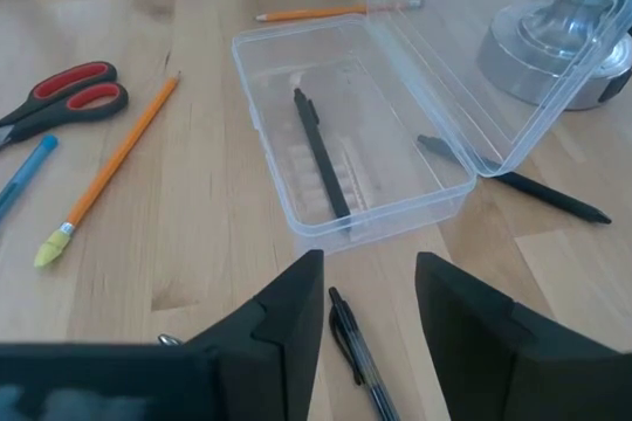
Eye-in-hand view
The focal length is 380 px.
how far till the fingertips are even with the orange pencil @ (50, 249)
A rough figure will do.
11 cm
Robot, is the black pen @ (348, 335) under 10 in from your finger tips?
yes
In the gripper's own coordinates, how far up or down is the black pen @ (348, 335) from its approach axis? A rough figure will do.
8 cm down
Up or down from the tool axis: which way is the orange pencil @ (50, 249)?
down
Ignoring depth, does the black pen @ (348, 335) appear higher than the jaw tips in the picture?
no
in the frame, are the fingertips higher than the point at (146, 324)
yes
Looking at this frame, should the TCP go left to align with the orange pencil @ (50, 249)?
yes
